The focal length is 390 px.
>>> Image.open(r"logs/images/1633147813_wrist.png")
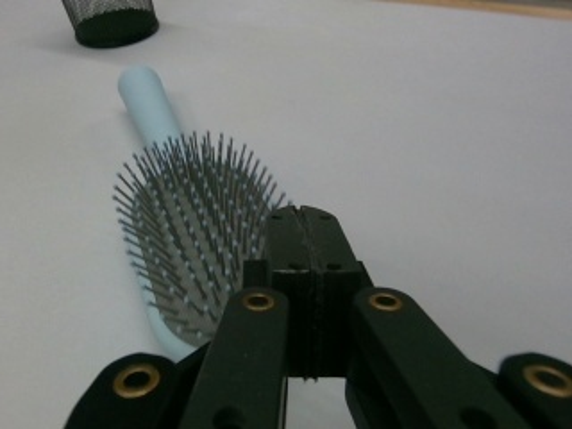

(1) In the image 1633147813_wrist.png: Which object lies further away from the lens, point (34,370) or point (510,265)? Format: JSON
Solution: {"value": "point (510,265)"}
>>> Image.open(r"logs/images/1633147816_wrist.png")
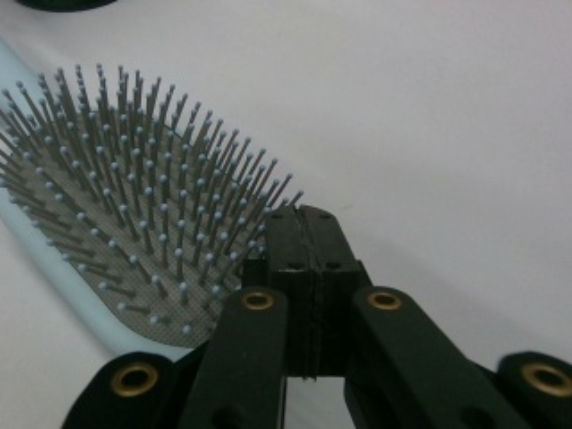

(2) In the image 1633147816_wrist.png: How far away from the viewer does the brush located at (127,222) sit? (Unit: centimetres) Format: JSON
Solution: {"value_cm": 9.6}
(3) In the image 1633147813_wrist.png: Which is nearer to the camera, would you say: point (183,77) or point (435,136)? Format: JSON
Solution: {"value": "point (435,136)"}
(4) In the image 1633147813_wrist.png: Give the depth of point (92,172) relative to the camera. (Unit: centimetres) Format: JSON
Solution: {"value_cm": 23.3}
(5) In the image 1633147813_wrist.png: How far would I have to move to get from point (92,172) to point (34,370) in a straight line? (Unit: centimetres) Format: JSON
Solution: {"value_cm": 12.3}
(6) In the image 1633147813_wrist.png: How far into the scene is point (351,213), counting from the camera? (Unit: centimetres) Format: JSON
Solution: {"value_cm": 20.7}
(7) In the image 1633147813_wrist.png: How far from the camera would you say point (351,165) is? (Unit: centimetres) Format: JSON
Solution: {"value_cm": 23.4}
